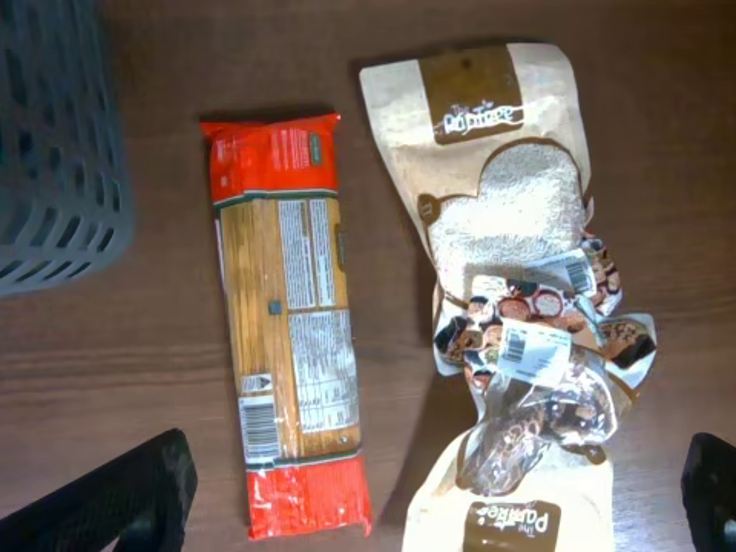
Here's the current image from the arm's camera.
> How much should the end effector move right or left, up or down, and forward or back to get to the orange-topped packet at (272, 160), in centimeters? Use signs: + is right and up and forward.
-12, 0, 27
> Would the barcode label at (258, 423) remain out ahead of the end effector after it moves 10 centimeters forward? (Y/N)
Y
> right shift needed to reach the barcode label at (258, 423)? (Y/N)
N
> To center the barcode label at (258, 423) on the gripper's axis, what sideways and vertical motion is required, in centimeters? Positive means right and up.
-12, -16
